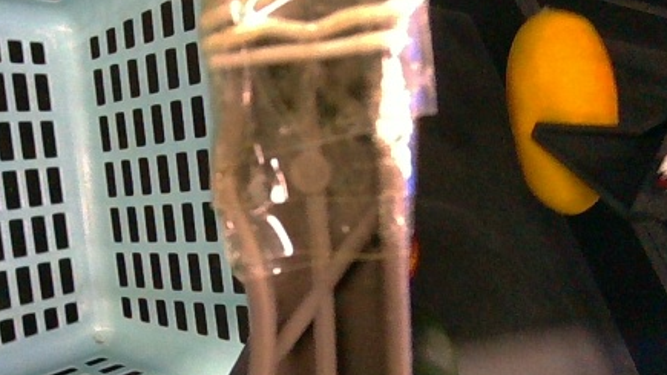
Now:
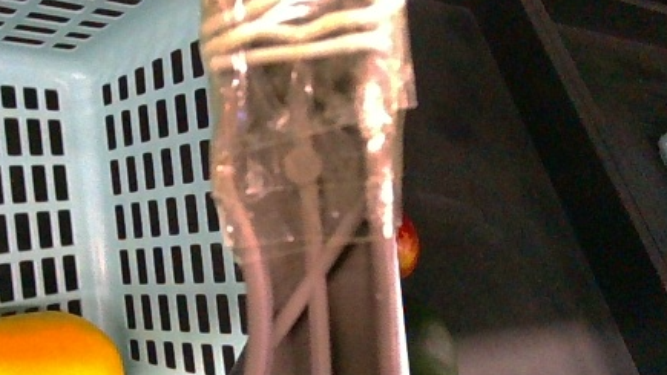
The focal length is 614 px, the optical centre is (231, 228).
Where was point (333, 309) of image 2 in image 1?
moved
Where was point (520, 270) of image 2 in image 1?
[521, 275]
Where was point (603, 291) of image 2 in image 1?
[604, 296]
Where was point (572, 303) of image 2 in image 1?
[574, 308]
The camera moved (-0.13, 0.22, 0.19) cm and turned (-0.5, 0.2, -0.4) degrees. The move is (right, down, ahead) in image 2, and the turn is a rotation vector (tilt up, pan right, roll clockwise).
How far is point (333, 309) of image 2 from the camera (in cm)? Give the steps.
In image 1: it moved, so can't triangulate
Depth ~ 6.7 cm
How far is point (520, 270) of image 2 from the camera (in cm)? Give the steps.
In image 1: (521, 275)
Lens distortion: small
Corrected for the turn = (521, 275) rotated by (0.5, -0.2, 0.4) degrees = (518, 272)
Disparity in x = 518 - 520 = -2 px, too small to triangulate
Depth ~ 84.8 cm
